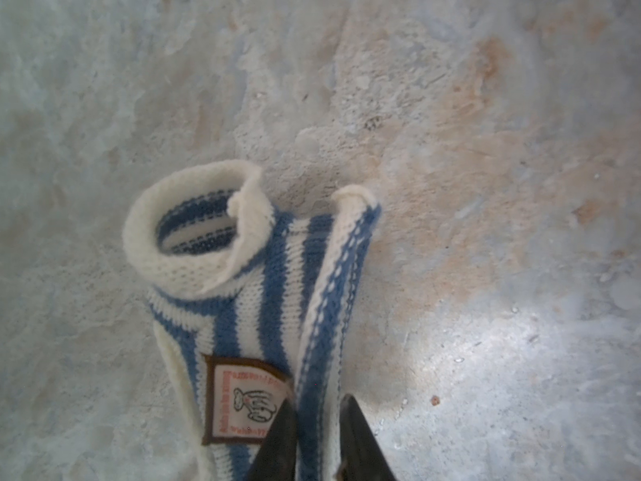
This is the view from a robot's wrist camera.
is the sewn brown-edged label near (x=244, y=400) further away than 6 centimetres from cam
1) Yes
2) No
1
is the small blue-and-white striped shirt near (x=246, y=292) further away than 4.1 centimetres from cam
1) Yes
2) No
1
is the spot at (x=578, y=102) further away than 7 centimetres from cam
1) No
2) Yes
2
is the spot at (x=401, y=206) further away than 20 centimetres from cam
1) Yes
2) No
2
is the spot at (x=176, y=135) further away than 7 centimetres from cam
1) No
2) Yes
2
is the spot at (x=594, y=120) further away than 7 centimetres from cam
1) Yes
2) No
1
